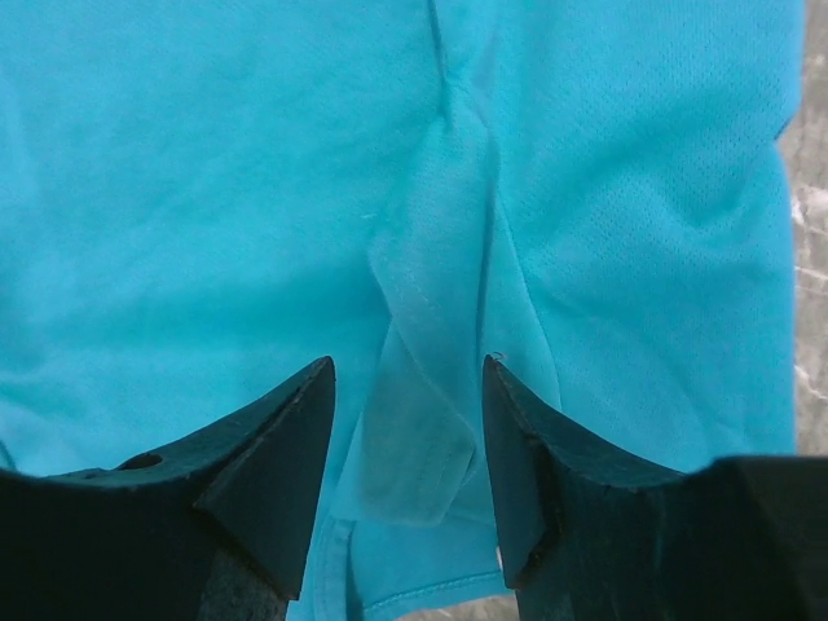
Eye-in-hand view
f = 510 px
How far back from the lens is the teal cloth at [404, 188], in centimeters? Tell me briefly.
15.2 centimeters.
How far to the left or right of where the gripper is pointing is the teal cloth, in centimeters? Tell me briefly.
Close to 0.1 centimeters to the left.
